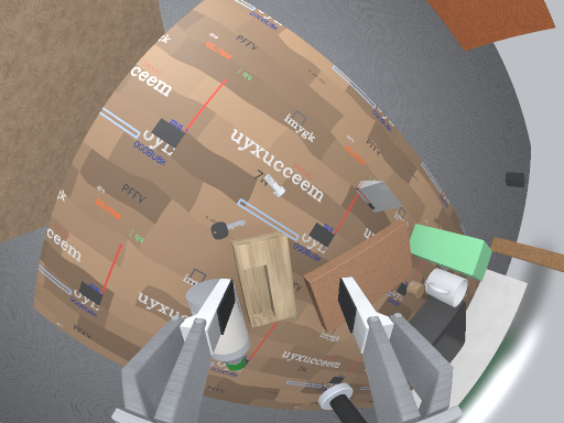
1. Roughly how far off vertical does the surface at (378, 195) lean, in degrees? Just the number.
22
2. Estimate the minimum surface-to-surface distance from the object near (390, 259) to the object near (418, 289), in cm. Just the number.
4.9
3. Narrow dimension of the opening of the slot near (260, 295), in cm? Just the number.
3.0
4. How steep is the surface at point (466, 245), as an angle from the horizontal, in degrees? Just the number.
90
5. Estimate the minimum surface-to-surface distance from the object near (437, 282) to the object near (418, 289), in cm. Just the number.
1.1
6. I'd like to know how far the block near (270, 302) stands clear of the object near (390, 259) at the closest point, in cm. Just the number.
2.6
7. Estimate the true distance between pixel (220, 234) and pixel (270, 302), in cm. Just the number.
12.5
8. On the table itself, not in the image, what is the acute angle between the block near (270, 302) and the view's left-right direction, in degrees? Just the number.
83
